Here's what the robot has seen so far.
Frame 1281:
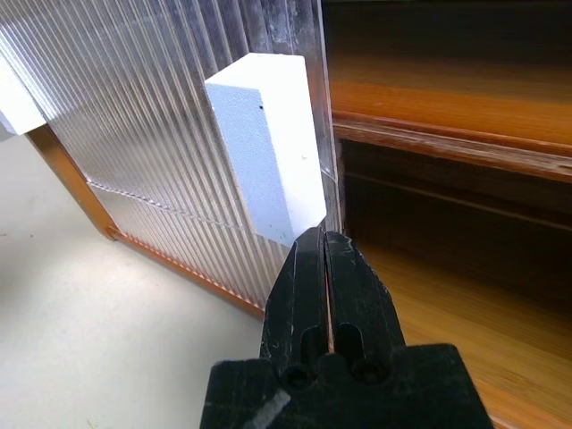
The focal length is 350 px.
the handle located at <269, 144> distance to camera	11.1 cm
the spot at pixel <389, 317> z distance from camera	7.5 cm
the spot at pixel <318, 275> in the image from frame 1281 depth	8.6 cm
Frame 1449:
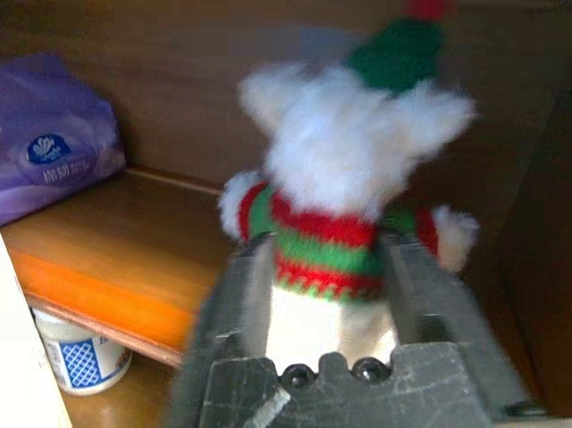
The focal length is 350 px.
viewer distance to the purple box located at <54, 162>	28.8 cm
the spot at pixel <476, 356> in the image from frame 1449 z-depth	6.6 cm
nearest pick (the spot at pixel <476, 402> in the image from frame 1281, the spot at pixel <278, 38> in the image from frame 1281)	The spot at pixel <476, 402> in the image from frame 1281
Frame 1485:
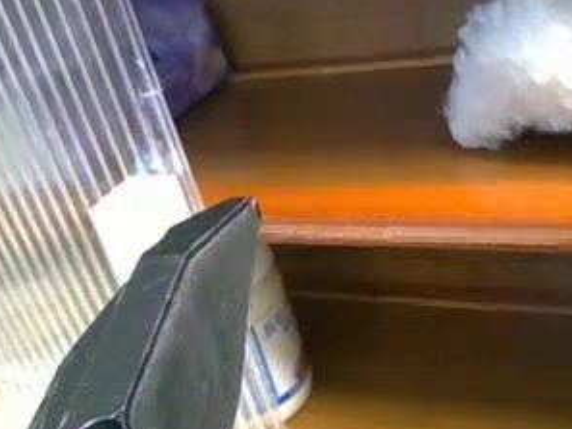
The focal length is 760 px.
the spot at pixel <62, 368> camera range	7.9 cm
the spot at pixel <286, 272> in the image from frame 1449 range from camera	11.8 cm
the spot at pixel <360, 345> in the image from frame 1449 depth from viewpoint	12.0 cm
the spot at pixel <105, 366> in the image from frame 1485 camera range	7.7 cm
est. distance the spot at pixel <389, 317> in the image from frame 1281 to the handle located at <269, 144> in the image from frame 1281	6.4 cm
